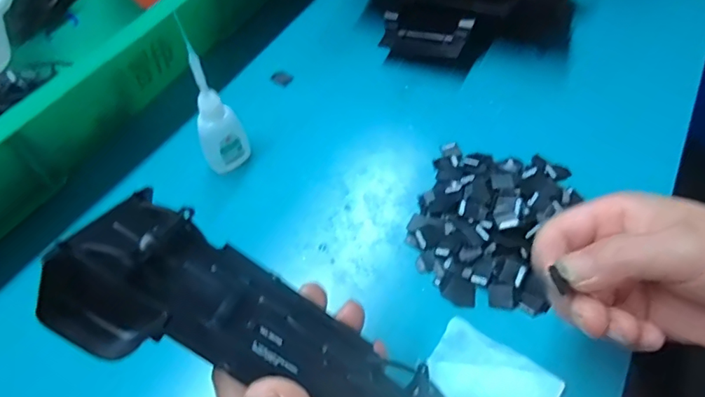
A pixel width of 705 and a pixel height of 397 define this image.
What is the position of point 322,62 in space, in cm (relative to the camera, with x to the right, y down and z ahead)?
(-2.7, -12.1, 44.7)

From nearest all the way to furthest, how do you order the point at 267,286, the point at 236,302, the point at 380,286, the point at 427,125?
the point at 236,302
the point at 267,286
the point at 380,286
the point at 427,125

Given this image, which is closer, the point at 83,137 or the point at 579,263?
the point at 579,263

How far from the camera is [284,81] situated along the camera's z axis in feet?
1.445

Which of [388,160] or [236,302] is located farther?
[388,160]

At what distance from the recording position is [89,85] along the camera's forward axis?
364 mm

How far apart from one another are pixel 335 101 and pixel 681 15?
36.4cm

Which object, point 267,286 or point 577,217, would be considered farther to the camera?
point 577,217

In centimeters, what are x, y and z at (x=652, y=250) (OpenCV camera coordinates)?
(13.2, 2.3, 22.0)

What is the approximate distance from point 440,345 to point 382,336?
0.035m

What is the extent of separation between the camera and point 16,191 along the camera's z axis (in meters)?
0.347

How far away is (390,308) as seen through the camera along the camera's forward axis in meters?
0.312

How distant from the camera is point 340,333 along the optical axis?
233 millimetres

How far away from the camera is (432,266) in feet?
1.073

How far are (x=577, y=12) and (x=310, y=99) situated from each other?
0.265 m

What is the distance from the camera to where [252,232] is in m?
0.353

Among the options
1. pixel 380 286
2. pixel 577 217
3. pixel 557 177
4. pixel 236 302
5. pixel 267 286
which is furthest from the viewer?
pixel 557 177

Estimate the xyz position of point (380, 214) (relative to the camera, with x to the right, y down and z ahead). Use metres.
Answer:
(0.020, 0.012, 0.356)

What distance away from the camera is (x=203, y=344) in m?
0.177

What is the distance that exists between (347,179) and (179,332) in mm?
218

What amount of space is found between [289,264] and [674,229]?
0.721 ft

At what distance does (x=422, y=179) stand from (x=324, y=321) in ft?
0.550

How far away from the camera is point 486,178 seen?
1.172 feet
